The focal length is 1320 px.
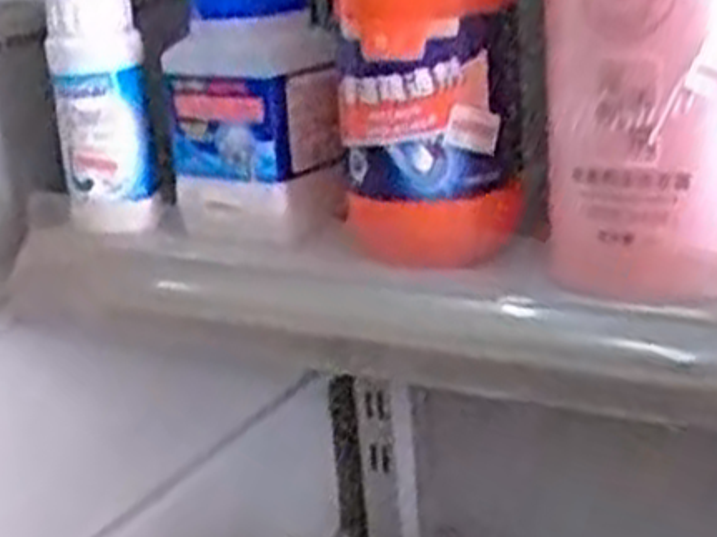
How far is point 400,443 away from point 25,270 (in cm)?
34.8

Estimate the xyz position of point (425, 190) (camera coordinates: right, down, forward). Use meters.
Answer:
(0.025, -0.030, 0.501)

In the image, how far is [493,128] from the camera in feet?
1.617

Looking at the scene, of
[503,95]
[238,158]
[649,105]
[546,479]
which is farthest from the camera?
[546,479]

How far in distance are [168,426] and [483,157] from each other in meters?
0.371

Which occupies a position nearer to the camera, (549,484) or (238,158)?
(238,158)

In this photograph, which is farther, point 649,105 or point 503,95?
point 503,95

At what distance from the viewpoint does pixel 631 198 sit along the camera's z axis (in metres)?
0.452

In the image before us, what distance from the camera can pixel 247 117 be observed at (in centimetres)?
54.6

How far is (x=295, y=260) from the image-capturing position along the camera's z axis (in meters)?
0.548

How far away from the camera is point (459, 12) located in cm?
48.4

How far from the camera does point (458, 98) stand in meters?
0.497

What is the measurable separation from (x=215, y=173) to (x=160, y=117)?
0.118 ft

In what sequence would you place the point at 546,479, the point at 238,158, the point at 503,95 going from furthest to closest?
the point at 546,479, the point at 238,158, the point at 503,95

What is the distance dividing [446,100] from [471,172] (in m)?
0.028

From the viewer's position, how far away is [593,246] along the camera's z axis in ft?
1.537

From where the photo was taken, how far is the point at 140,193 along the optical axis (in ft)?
1.942

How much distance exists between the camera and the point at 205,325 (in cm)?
57.8

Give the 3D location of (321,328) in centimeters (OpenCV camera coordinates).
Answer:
(-1.5, 2.4, 53.8)

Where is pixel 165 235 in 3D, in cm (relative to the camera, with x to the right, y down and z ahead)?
(-8.5, -1.5, 58.9)

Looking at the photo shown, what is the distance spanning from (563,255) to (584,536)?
44.5cm

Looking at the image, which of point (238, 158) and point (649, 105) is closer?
point (649, 105)

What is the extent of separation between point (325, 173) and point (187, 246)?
0.087 meters
